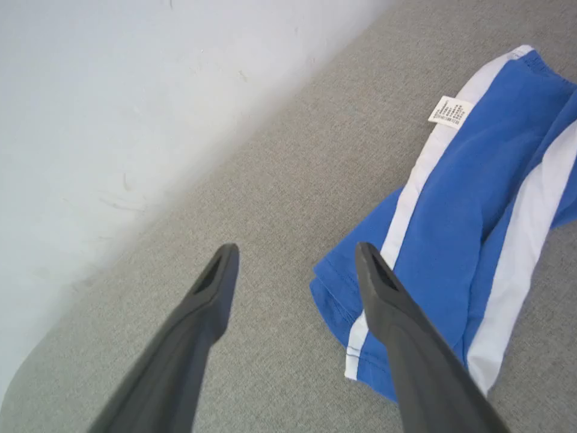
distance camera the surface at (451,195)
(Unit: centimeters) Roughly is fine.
approximately 19 centimeters
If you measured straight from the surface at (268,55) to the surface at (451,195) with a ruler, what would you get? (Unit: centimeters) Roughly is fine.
approximately 35 centimeters
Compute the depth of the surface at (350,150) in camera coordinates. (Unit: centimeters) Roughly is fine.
approximately 29 centimeters
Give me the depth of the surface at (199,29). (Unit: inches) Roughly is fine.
approximately 14 inches
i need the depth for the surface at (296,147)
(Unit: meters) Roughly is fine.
approximately 0.33 meters
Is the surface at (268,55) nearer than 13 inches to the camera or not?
no
